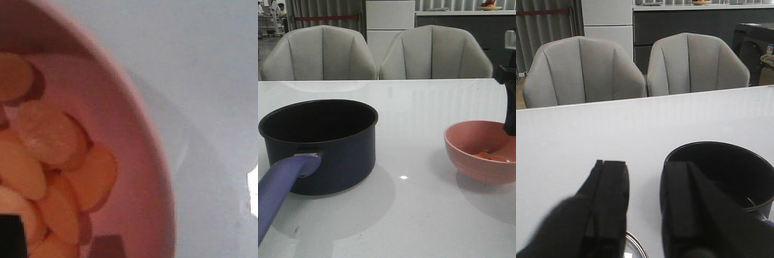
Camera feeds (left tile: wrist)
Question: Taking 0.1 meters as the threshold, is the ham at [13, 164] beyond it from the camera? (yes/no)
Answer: Yes.

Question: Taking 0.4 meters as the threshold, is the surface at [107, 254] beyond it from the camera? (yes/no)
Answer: No.

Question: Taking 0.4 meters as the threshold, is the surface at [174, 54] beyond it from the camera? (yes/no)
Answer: No.

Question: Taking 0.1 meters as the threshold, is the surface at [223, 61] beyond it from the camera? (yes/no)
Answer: Yes.

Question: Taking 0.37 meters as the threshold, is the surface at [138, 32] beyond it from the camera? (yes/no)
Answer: No.

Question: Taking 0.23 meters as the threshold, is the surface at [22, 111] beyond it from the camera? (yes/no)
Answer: No.

